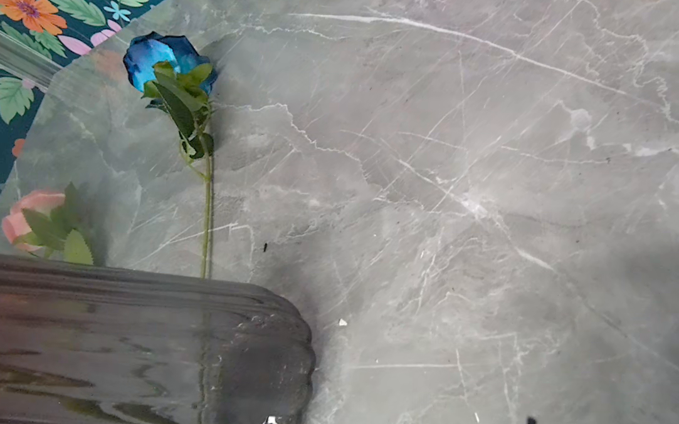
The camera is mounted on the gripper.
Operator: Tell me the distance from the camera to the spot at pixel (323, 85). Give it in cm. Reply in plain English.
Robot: It's 36.8 cm away.
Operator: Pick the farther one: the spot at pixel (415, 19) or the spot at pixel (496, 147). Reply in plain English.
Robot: The spot at pixel (415, 19), by depth.
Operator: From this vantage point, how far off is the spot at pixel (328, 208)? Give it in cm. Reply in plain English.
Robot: 31.0 cm, roughly.
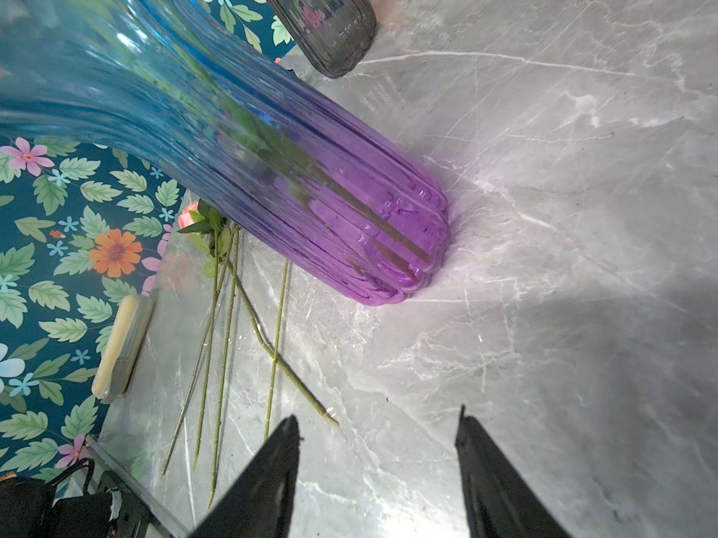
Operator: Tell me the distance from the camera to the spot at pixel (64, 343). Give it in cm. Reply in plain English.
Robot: It's 65.7 cm away.
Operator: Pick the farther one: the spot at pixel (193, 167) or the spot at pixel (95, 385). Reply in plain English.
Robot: The spot at pixel (95, 385), by depth.
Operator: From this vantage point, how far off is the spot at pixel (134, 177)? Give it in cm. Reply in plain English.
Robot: 77.2 cm, roughly.
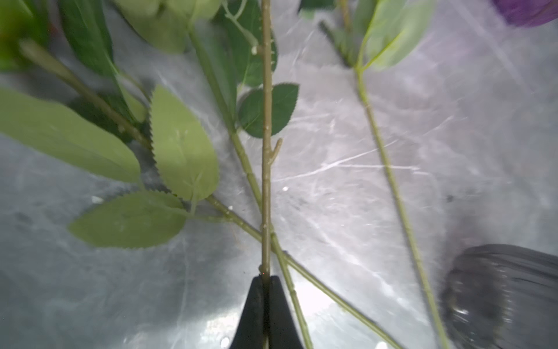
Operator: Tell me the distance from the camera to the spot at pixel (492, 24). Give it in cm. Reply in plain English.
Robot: It's 22.9 cm away.
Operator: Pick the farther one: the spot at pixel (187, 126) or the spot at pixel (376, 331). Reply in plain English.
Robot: The spot at pixel (376, 331), by depth.
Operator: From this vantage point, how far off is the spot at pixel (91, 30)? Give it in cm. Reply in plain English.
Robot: 9.2 cm, roughly.
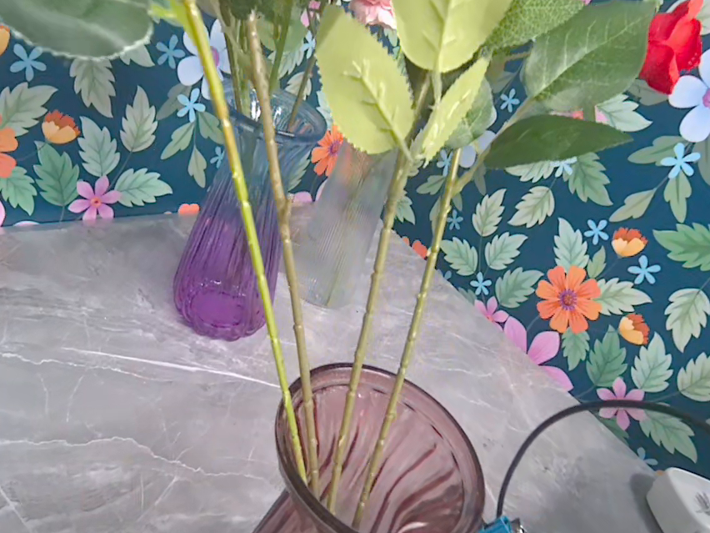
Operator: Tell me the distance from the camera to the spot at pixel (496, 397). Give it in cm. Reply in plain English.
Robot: It's 66.7 cm away.
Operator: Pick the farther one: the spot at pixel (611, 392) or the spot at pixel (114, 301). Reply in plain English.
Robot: The spot at pixel (611, 392), by depth.
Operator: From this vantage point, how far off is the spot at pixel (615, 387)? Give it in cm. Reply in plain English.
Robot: 75.8 cm, roughly.
